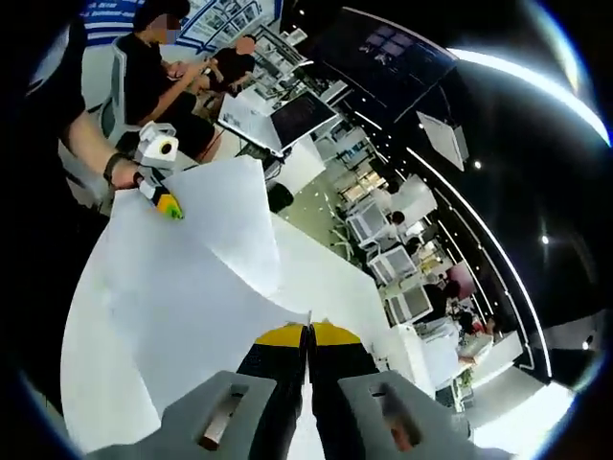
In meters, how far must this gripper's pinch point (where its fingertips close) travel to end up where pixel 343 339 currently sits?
0.043

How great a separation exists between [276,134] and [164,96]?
0.573m

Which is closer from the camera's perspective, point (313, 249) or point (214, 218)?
point (214, 218)

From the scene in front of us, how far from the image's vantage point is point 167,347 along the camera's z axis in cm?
21.2

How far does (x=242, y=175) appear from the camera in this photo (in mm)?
287

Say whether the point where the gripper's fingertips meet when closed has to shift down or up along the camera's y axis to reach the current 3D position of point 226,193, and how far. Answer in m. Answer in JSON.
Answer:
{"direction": "up", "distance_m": 0.115}

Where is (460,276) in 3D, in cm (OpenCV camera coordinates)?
(231.4, 65.5, 235.6)

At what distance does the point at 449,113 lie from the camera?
1988 millimetres

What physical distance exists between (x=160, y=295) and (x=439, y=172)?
17.522 feet

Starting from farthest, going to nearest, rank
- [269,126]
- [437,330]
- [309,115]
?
[437,330], [269,126], [309,115]

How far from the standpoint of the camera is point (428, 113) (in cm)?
232.0

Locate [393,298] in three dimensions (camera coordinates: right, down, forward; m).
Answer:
(1.092, 0.829, 2.303)

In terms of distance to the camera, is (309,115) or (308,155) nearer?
(309,115)

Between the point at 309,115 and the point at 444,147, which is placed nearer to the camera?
the point at 309,115

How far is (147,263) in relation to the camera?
0.858ft

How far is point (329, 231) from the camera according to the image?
3376 millimetres

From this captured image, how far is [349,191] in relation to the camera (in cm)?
514.0

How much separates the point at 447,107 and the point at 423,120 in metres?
0.604

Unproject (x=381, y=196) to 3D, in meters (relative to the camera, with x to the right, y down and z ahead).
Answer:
(1.221, -0.591, 3.112)

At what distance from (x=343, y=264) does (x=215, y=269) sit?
2.185 ft

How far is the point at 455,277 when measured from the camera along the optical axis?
2.388 m

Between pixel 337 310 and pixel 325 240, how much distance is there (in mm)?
2423

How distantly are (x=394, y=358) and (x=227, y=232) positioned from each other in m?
0.702

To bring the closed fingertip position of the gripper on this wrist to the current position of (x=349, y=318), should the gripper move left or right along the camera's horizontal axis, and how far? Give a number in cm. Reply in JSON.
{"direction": "right", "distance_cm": 14.3}

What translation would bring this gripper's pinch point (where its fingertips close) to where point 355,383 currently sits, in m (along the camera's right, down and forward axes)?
(0.004, -0.008, -0.078)

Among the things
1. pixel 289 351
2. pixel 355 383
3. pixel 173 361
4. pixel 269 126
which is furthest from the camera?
pixel 269 126

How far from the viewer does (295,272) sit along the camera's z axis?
23.50 inches
